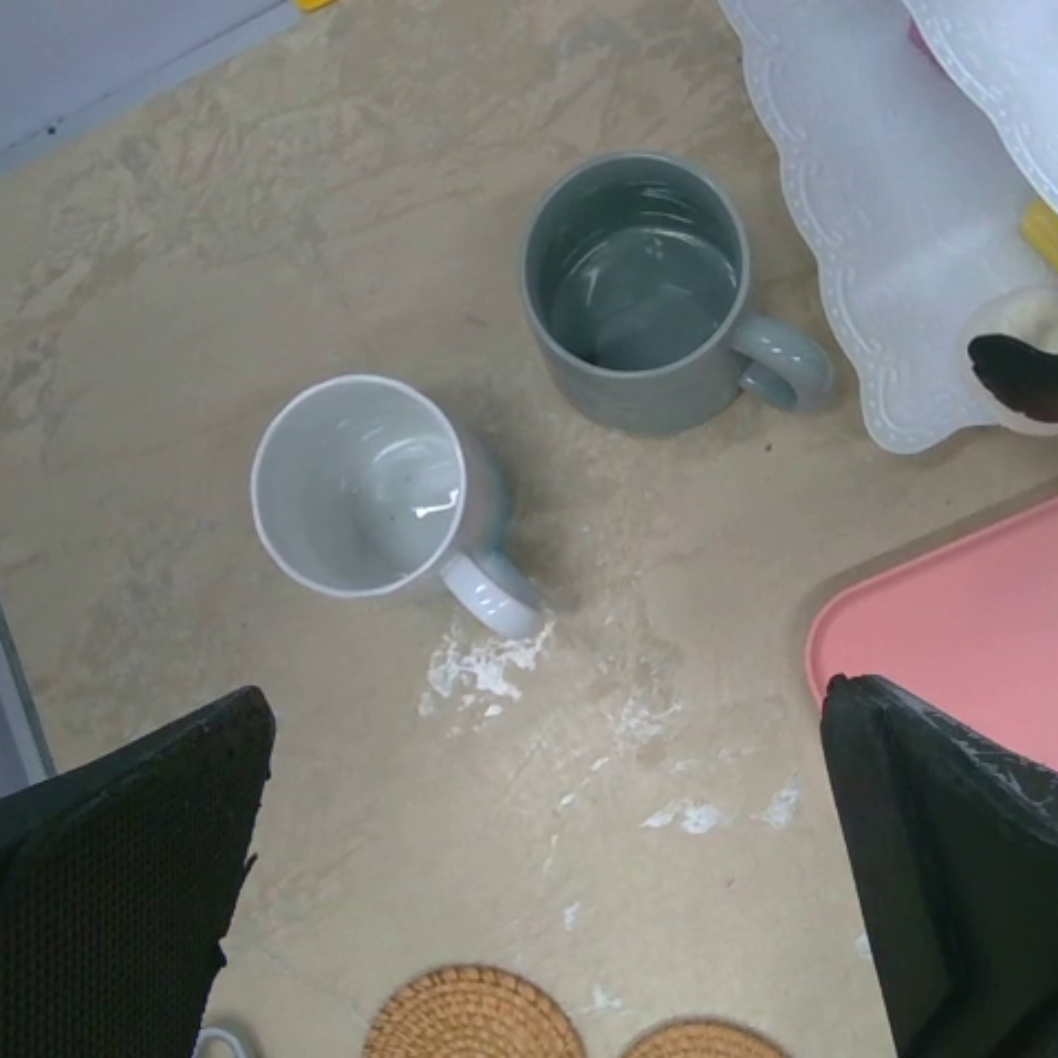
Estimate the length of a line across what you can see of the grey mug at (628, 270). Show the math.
True size ≈ 11.4 cm
Endpoints: (567, 174), (717, 411)
Size in pixels = √((717 − 567)² + (411 − 174)²) = 280 px
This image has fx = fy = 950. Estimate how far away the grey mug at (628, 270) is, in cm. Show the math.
Distance = focal length × true size ÷ size in pixels = 950 × 11.4 ÷ 280 = 38.7 cm
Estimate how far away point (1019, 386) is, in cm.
32.3
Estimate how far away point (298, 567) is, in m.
0.370
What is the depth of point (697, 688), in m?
0.427
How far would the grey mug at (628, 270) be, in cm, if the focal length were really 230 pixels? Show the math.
Distance = focal length × true size ÷ size in pixels = 230 × 11.4 ÷ 280 = 9.4 cm
